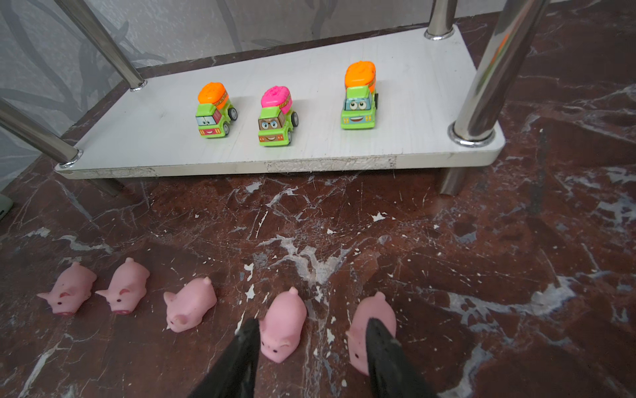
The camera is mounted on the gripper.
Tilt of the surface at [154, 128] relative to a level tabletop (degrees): 1
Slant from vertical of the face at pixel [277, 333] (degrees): 81
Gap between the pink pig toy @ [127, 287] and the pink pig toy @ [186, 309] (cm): 4.8
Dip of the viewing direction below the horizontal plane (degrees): 53
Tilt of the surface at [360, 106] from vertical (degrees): 20
